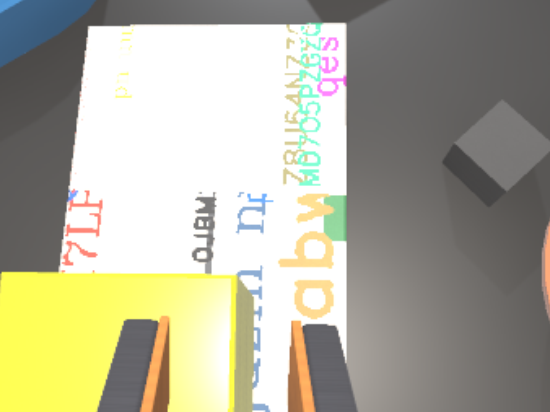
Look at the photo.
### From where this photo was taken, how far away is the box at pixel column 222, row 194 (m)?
0.212

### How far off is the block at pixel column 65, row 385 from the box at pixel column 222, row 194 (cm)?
8.2

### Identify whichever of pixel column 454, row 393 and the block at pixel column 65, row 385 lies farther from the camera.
pixel column 454, row 393

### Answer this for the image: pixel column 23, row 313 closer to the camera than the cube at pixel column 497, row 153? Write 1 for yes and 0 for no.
1

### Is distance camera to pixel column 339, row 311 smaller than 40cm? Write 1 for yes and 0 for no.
1

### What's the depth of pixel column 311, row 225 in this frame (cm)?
20.8

